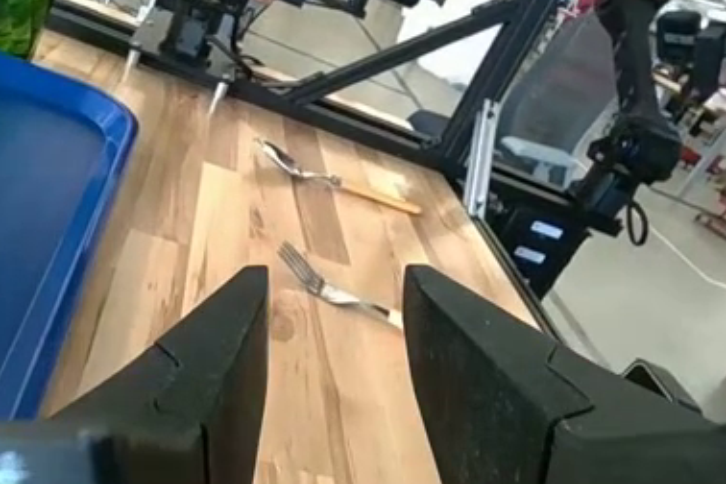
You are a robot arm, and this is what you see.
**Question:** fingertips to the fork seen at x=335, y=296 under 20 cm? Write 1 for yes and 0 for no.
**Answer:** 0

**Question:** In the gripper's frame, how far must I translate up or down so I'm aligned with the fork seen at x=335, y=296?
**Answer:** down 17.3 cm

